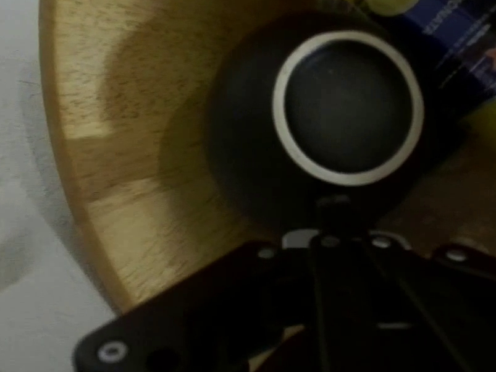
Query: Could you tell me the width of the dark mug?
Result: 9.0 centimetres
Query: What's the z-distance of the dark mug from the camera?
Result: 17.1 centimetres
